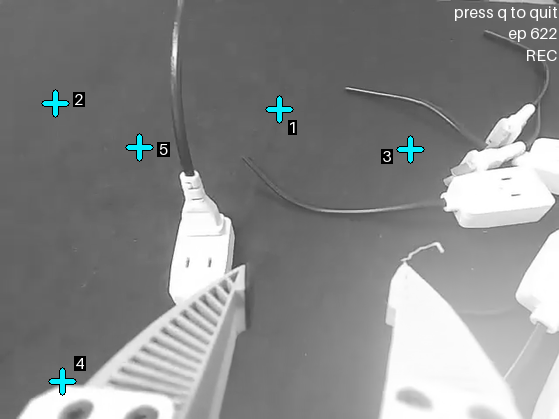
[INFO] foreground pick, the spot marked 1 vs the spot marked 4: The spot marked 4.
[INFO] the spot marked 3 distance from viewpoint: 27 cm.
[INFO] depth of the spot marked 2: 32 cm.
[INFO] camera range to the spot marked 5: 28 cm.
